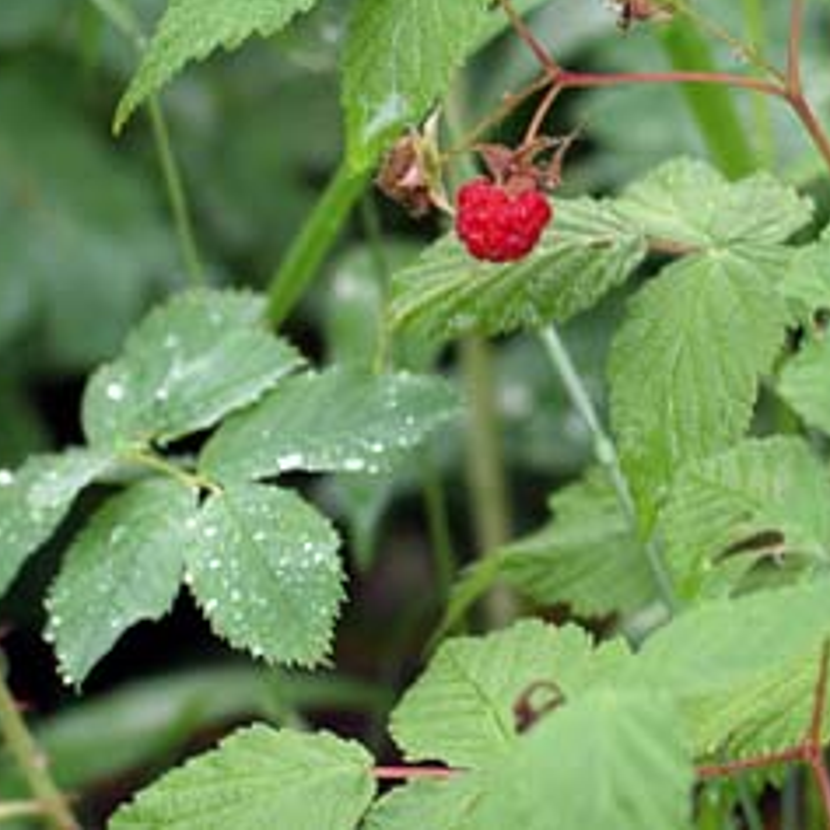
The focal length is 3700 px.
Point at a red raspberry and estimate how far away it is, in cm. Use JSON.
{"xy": [499, 222], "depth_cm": 58.7}
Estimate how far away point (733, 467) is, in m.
0.548
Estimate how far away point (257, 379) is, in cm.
65.2
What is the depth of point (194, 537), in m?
0.617
